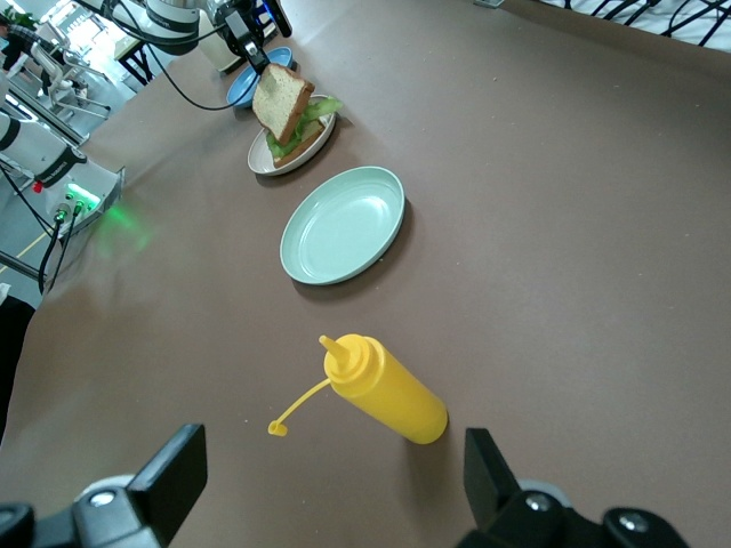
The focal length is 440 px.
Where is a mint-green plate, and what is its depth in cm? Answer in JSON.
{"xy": [346, 223], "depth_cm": 62.9}
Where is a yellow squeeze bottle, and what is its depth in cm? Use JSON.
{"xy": [363, 373], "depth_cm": 30.3}
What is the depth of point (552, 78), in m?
0.59
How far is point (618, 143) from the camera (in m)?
0.48
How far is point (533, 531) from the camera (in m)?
0.09
